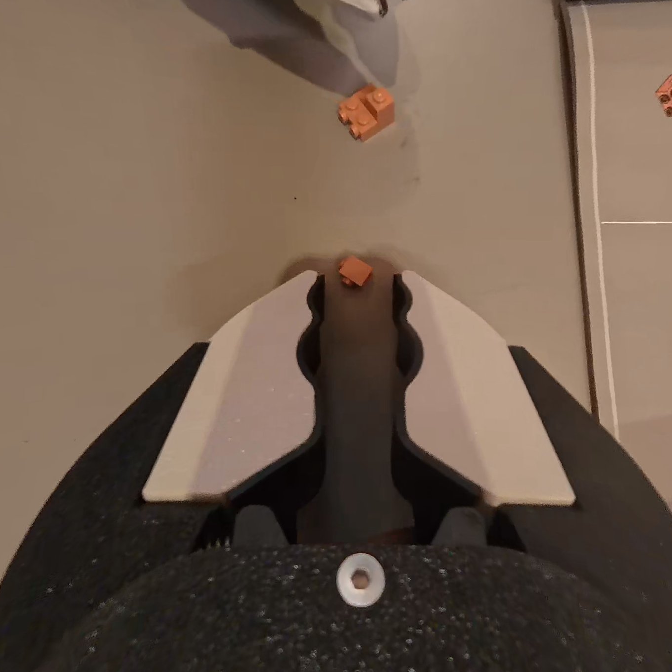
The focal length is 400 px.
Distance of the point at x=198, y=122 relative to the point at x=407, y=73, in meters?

0.090 meters

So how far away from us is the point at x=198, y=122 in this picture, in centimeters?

It's 16.6 centimeters away.

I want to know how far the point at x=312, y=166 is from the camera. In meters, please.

Depth: 0.157 meters.

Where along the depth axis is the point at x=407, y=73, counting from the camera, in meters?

Looks like 0.155 meters.

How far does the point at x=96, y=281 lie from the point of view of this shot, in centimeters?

I'd estimate 16.4 centimeters.

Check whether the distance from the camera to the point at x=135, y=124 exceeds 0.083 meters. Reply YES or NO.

YES.

